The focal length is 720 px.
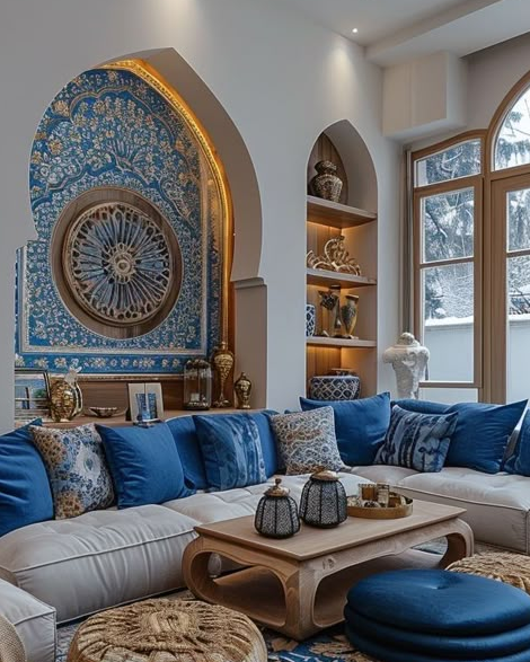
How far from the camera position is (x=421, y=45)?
5557mm

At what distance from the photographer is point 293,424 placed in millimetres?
4442

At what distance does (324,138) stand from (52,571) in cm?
420

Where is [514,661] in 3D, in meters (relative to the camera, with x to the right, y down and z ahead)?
(0.82, 1.09, 2.31)

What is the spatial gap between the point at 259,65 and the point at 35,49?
1673mm

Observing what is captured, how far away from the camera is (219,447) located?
3990 millimetres

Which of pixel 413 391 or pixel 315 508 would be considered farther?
pixel 413 391

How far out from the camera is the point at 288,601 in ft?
8.52

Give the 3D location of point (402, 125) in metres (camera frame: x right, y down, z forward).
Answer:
(1.10, -1.63, 5.83)

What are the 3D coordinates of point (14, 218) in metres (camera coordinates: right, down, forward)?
(-1.26, -0.56, 3.71)

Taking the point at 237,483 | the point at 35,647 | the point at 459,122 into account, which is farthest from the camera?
the point at 459,122

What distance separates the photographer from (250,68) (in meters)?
4.95

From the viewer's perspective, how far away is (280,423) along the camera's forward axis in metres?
4.45

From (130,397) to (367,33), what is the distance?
332cm

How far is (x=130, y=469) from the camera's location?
348cm

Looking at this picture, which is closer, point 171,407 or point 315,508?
point 315,508

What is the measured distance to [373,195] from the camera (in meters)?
5.91

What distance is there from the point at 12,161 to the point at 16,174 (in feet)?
0.20

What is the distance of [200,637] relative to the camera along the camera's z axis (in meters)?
2.13

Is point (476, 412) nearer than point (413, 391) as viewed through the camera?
Yes

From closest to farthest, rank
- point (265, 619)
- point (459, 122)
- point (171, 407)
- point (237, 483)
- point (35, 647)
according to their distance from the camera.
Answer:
1. point (35, 647)
2. point (265, 619)
3. point (237, 483)
4. point (171, 407)
5. point (459, 122)

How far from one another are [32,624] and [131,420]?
2.13 m

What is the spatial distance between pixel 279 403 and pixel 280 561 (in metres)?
2.41
